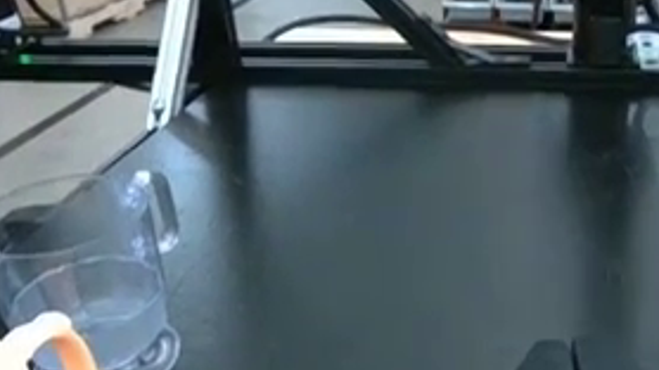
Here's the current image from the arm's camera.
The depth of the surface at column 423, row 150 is 57 cm.
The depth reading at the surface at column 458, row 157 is 55 cm.
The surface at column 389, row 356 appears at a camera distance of 37 cm.
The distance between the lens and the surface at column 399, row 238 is 47 cm.
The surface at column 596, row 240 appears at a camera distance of 44 cm.
